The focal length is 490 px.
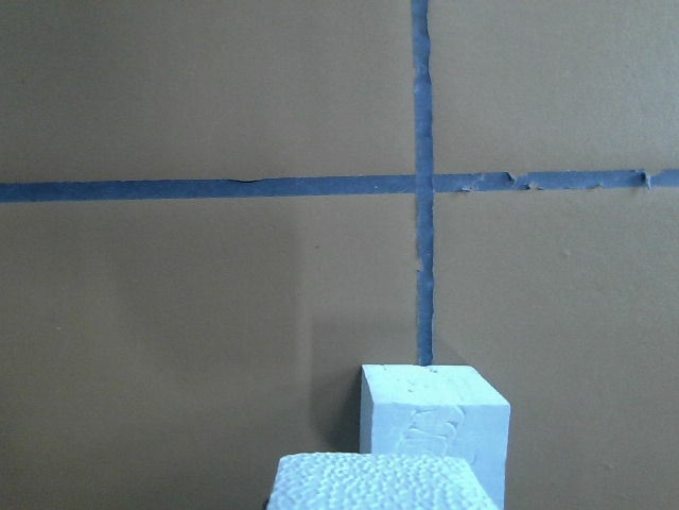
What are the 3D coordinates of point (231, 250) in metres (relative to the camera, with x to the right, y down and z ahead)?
(-0.058, -0.004, 0.264)

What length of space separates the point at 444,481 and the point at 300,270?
146 mm

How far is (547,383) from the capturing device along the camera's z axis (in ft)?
0.92

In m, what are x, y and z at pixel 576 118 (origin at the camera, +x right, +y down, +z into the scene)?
(0.131, -0.077, 0.273)

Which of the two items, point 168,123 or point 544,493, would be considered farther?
point 544,493

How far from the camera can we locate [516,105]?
0.27 m

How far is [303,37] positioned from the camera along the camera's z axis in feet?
0.85

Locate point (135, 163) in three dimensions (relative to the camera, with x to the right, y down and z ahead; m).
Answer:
(-0.107, -0.050, 0.258)

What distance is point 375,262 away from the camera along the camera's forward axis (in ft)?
0.88

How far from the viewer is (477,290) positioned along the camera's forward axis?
0.900 ft

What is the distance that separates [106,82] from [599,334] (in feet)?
0.99

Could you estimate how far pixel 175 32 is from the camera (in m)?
0.26

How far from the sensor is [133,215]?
0.26 metres

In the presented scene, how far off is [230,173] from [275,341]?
93 mm

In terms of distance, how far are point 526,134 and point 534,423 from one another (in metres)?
0.16

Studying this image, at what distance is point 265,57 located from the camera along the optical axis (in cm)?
25.9

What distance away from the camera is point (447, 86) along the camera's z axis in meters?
0.27

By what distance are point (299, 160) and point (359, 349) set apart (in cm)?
10.7

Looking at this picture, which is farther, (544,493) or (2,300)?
(544,493)

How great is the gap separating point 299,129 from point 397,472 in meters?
0.18
